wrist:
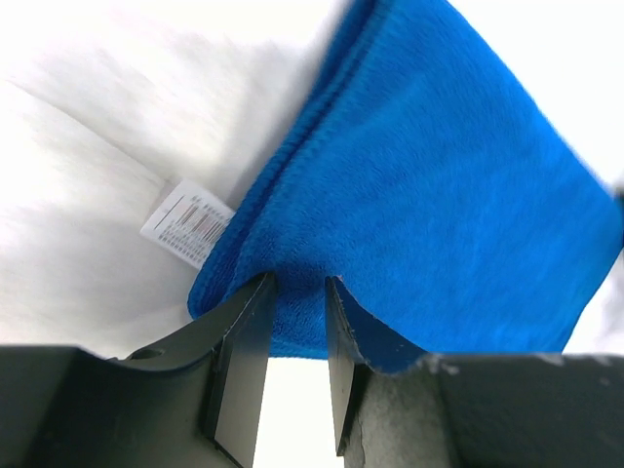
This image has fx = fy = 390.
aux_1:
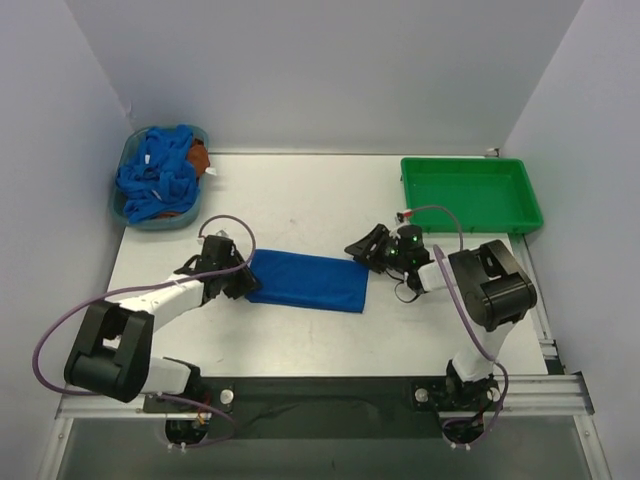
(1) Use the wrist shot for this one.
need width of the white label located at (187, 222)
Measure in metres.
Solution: 0.024
